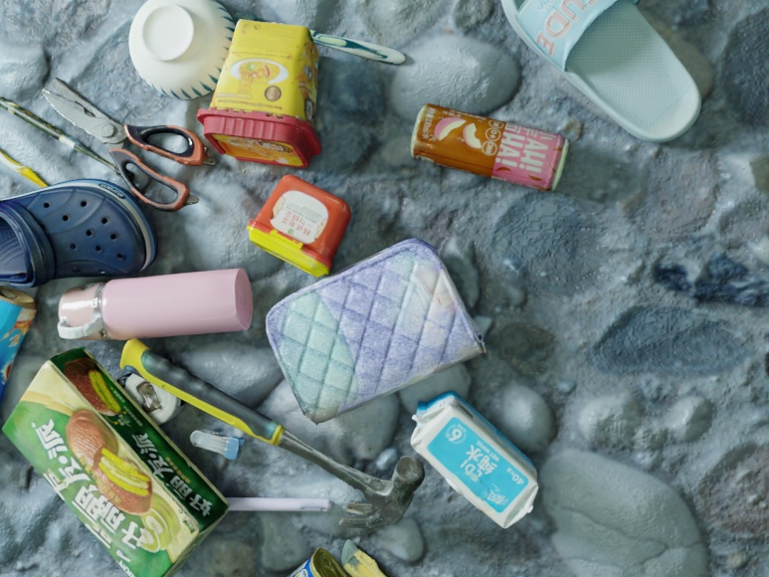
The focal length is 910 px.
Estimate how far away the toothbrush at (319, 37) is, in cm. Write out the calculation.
Opposite edges: (232, 16), (407, 60)
Real size across the line of sight: about 18.9 cm
Apparent size = sqrt((407 - 232)^2 + (60 - 16)^2) = 180 px
Depth = focal length * real size / apparent size = 910 * 18.9 / 180 = 95.5 cm
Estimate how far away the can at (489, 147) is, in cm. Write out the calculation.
Opposite edges: (413, 127), (564, 164)
Real size across the line of sight: about 15.3 cm
Apparent size = sqrt((564 - 413)^2 + (164 - 127)^2) = 155 px
Depth = focal length * real size / apparent size = 910 * 15.3 / 155 = 89.8 cm
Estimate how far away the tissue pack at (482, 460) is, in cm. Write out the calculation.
Opposite edges: (418, 406), (531, 510)
Real size across the line of sight: about 14.8 cm
Apparent size = sqrt((531 - 418)^2 + (510 - 406)^2) = 154 px
Depth = focal length * real size / apparent size = 910 * 14.8 / 154 = 87.5 cm
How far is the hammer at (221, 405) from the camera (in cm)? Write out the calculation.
Opposite edges: (120, 359), (420, 486)
Real size across the line of sight: about 32.6 cm
Apparent size = sqrt((420 - 120)^2 + (486 - 359)^2) = 326 px
Depth = focal length * real size / apparent size = 910 * 32.6 / 326 = 91.0 cm
